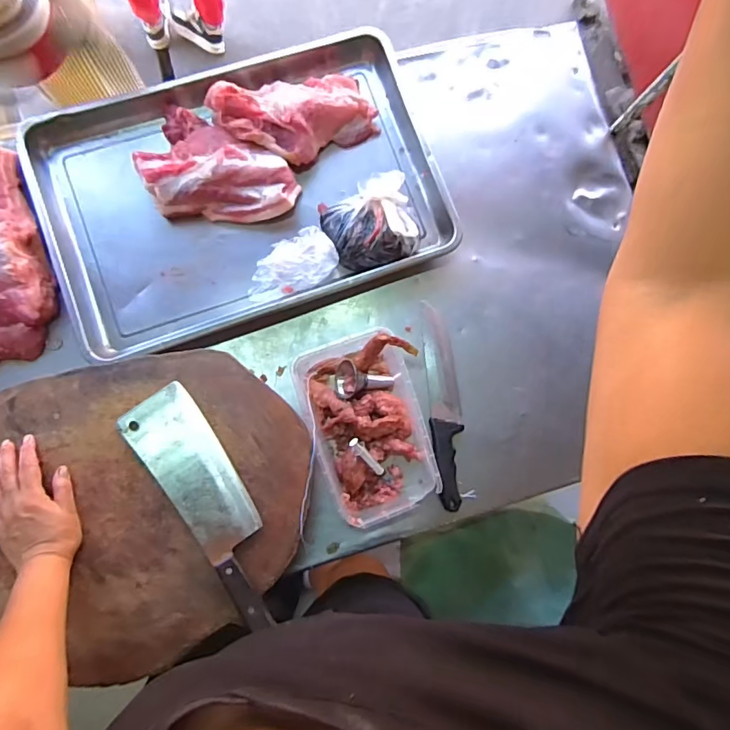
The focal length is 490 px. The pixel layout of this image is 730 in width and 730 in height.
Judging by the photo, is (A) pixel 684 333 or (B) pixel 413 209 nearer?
(A) pixel 684 333

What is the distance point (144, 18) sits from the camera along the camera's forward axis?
1.464 metres

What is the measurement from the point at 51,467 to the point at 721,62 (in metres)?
0.744

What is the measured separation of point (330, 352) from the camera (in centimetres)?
73.9

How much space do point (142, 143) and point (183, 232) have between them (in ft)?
0.497

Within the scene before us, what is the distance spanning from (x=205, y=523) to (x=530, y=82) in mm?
863

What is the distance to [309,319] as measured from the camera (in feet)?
2.498

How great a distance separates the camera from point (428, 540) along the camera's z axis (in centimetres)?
88.4

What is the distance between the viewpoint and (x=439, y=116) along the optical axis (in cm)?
83.2

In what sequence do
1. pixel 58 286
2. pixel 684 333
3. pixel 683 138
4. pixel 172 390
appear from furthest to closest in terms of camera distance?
1. pixel 58 286
2. pixel 172 390
3. pixel 683 138
4. pixel 684 333

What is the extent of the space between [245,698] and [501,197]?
74.1cm

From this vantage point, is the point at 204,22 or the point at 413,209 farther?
the point at 204,22

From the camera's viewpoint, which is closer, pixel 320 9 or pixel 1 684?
pixel 1 684

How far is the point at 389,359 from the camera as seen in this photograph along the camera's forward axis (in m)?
0.752

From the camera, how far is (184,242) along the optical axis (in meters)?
0.751

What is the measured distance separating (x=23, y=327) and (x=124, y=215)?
8.56 inches

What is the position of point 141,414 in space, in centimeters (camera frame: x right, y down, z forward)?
(-28.8, 6.4, 62.8)

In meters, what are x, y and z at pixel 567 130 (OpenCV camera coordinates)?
(0.349, -0.405, 0.843)

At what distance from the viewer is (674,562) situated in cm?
21.0

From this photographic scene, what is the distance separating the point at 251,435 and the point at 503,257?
1.574 feet

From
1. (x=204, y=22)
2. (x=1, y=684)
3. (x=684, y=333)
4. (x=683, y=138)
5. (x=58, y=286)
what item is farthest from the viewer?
(x=204, y=22)

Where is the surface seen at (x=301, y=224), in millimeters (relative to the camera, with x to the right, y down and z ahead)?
(-104, -229, 796)

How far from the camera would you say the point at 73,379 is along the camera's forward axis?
628 millimetres
